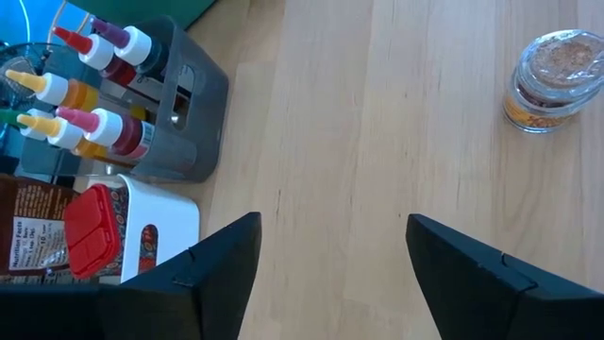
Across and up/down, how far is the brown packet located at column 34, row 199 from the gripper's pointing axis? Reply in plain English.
Move the gripper 23.3cm to the left and 5.0cm down.

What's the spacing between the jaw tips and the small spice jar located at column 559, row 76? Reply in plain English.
14.3cm from the fingertips.

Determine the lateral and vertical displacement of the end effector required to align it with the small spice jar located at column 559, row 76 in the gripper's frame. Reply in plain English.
It's 11.8cm to the right and 4.9cm up.

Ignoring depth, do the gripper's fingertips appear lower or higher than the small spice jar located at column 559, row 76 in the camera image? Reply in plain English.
In the camera image, the gripper's fingertips appear lower than the small spice jar located at column 559, row 76.

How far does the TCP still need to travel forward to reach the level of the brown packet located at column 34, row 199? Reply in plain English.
12.9cm forward.

